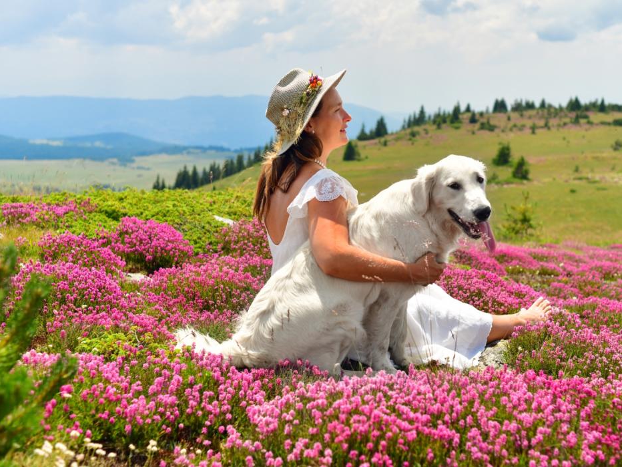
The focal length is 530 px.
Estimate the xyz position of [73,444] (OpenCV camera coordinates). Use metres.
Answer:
(-1.50, 1.33, 3.43)

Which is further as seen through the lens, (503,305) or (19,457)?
(503,305)

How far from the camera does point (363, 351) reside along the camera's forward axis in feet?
16.5

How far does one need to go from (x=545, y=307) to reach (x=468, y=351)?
4.96 ft

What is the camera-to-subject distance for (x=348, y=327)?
459 cm

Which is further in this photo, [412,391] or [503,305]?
[503,305]

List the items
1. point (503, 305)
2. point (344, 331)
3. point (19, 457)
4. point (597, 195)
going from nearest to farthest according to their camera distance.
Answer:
point (19, 457), point (344, 331), point (503, 305), point (597, 195)

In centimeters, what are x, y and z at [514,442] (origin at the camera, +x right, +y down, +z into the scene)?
(129, 133, 331)

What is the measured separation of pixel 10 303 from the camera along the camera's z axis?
5888 millimetres

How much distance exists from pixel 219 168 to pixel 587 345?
877cm

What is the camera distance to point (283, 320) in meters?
4.53

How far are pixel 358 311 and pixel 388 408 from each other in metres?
1.12

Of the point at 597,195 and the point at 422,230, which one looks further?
the point at 597,195

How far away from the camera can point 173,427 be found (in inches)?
151

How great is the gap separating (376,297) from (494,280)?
450 centimetres

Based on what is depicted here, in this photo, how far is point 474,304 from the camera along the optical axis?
7.56 meters

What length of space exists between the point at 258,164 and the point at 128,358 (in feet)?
12.6

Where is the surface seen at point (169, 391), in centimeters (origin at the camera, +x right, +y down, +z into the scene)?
(-107, 120, 408)

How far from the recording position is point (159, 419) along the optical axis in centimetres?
367

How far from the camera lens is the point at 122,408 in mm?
3759

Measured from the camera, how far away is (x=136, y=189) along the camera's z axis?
1304cm

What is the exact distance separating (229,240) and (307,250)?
552 cm

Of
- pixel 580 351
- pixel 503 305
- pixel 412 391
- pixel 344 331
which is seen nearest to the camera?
pixel 412 391
